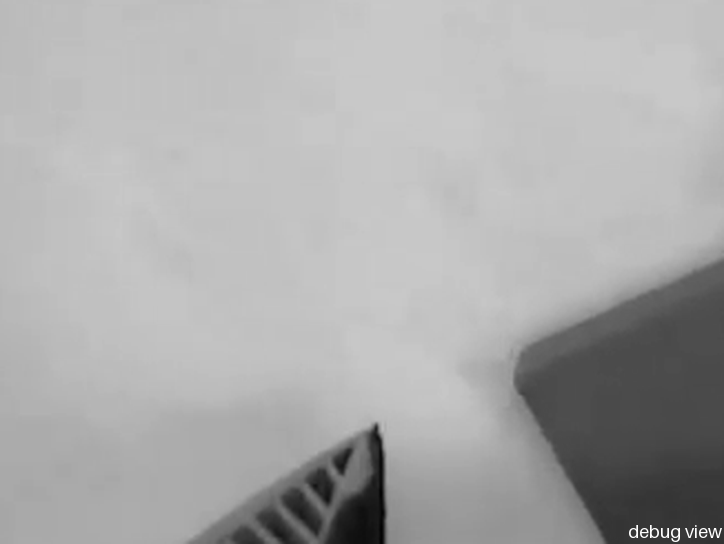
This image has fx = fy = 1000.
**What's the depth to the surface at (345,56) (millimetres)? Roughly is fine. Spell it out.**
One hundred nineteen millimetres

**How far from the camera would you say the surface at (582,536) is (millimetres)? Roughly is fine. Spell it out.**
One hundred thirty-seven millimetres

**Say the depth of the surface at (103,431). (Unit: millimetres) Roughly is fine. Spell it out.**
One hundred forty-four millimetres

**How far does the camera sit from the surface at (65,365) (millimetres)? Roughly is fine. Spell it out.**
One hundred forty-one millimetres

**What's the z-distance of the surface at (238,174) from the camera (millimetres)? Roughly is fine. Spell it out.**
One hundred twenty-seven millimetres

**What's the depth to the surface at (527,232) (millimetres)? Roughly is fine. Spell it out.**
One hundred twenty-three millimetres

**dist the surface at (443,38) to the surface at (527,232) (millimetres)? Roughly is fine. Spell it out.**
Twenty-six millimetres

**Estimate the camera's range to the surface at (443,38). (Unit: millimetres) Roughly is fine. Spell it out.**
One hundred seventeen millimetres

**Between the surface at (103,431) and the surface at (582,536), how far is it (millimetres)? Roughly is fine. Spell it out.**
Sixty-nine millimetres

